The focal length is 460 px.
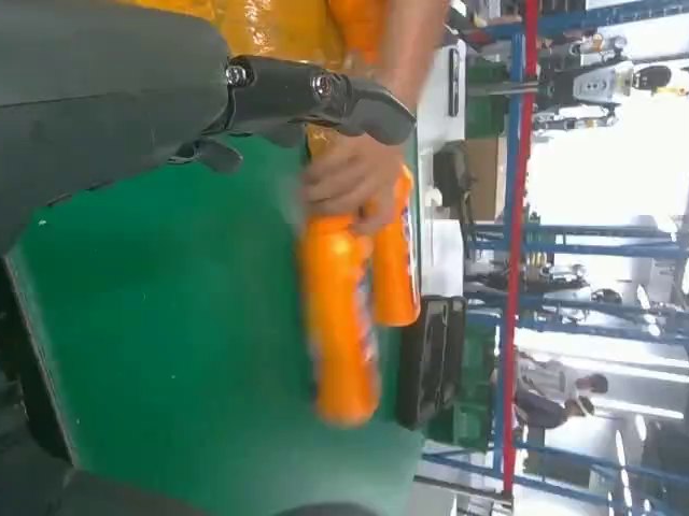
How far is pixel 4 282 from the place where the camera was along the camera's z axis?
0.225 meters

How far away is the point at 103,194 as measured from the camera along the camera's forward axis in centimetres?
27.9

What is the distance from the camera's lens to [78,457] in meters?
0.273

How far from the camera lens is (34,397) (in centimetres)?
24.6

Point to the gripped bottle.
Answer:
(337, 321)

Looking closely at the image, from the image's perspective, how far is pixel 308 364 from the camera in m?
0.541
